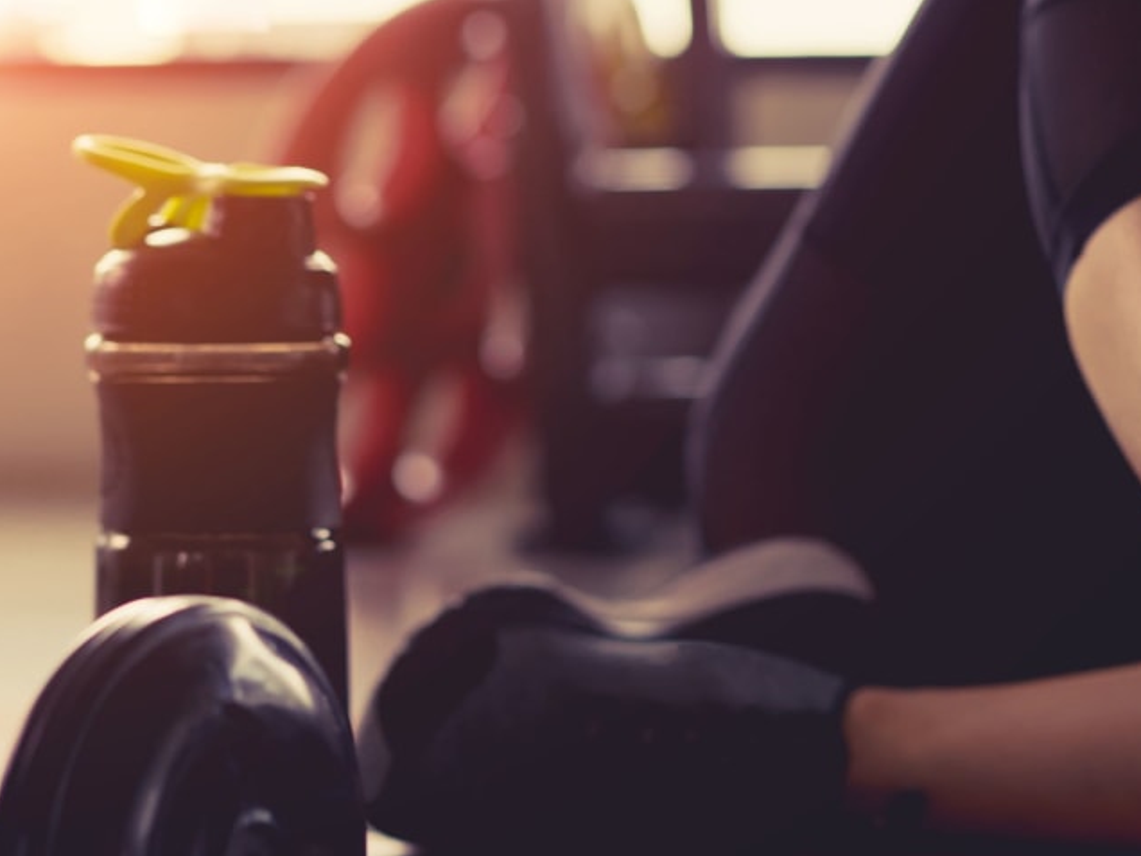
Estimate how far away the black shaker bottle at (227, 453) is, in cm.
98.9
